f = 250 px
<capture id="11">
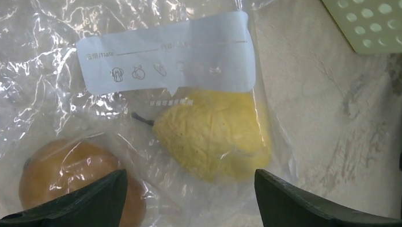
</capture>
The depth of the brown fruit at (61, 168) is 158 mm.
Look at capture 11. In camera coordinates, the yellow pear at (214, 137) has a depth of 160 mm.
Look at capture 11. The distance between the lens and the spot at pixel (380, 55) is 264 mm.
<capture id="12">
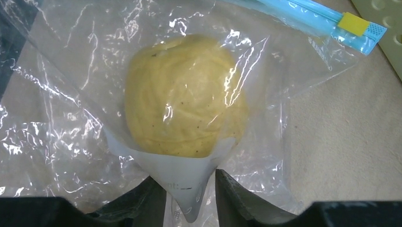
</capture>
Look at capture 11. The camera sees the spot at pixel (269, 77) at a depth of 234 mm.
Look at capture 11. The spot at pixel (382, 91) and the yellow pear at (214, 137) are 222 mm apart.
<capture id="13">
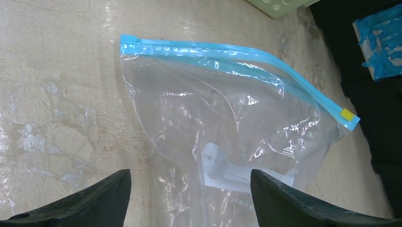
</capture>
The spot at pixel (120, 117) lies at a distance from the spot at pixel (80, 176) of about 62 mm.
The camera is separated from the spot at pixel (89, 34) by 222 mm.
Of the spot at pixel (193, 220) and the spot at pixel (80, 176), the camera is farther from the spot at pixel (193, 220).
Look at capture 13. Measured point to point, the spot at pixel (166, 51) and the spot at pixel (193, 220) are 169 mm apart.
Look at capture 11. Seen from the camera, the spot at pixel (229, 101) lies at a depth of 159 mm.
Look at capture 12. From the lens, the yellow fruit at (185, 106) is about 120 mm away.
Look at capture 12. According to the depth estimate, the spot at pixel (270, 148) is 195 mm from the camera.
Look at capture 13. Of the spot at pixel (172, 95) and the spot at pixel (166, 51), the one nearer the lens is the spot at pixel (166, 51).
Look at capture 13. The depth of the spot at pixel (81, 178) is 215 mm.
